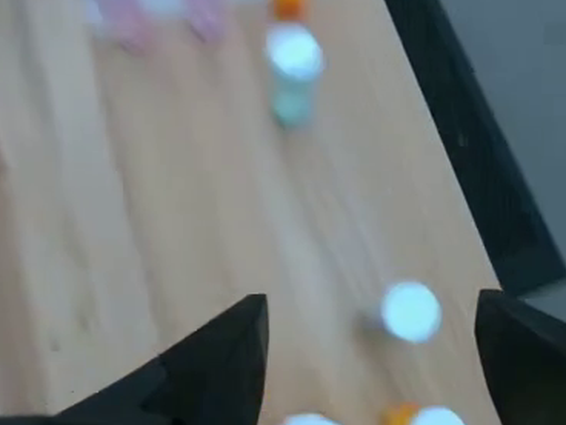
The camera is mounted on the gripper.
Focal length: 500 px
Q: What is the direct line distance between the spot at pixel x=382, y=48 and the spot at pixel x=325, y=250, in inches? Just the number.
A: 6
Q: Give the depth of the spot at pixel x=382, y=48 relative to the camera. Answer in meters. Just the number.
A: 0.33
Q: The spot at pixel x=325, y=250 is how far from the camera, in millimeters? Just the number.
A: 293
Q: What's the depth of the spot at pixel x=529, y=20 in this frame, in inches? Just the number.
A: 56
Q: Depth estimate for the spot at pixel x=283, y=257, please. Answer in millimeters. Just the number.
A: 291
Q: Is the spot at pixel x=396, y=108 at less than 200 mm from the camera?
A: No
